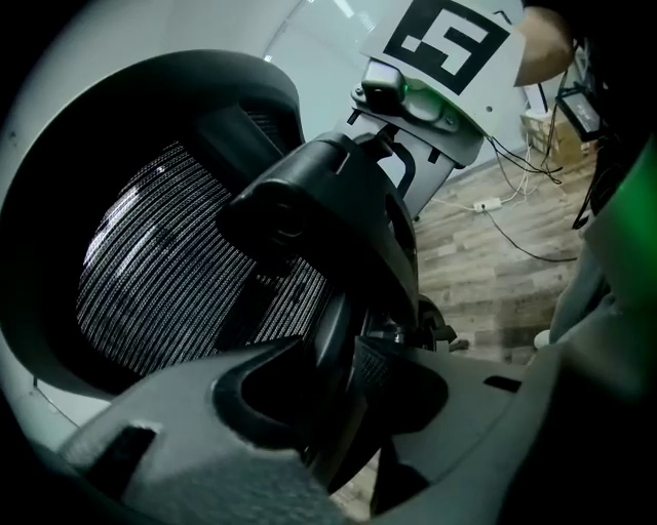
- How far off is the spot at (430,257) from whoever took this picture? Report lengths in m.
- about 1.196 metres
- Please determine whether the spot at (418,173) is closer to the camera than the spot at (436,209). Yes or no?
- yes
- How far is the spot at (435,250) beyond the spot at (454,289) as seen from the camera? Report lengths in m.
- about 0.279 metres
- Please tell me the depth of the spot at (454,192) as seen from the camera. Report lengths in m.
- about 1.294 metres
